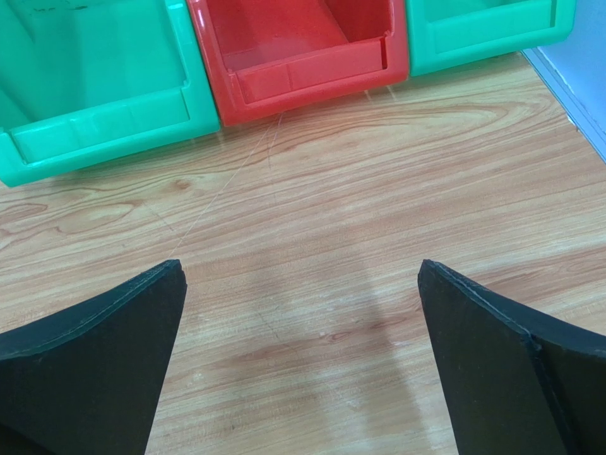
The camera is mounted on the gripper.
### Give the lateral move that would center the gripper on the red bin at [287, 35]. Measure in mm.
left: 12

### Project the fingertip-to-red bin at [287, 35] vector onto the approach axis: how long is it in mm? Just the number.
223

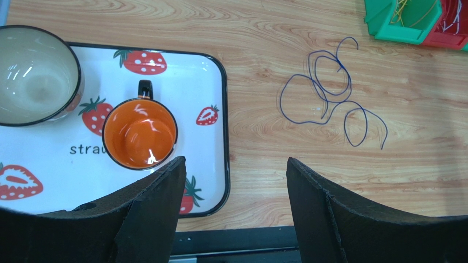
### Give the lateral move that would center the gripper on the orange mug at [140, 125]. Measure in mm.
left: 148

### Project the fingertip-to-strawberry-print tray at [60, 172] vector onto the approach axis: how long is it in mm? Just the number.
87

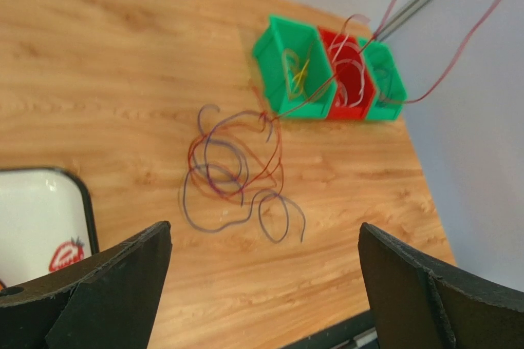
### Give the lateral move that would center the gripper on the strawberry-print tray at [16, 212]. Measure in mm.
left: 279

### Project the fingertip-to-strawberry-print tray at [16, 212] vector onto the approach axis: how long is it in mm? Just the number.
131

